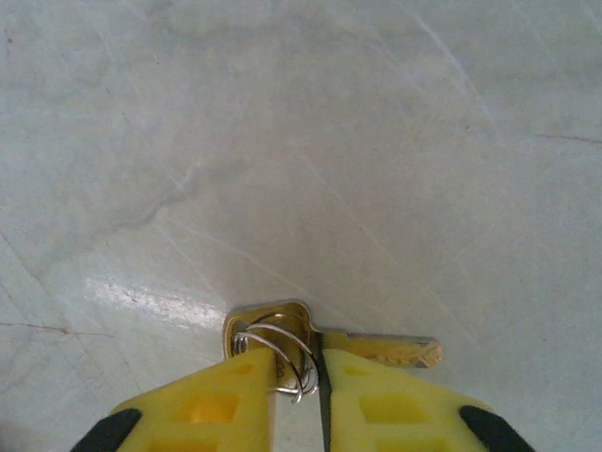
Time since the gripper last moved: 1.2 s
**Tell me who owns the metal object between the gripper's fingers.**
Can't tell from the photo

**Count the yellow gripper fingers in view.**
Two

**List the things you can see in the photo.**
Brass-coloured key, metal ring, yellow gripper fingers, grey marbled surface

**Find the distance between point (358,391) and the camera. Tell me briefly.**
7.0 cm from the camera.

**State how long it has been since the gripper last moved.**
The gripper last moved 1.2 s ago.

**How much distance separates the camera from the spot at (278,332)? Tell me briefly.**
9.3 cm.

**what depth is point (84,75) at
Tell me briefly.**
About 8.1 cm from the camera.

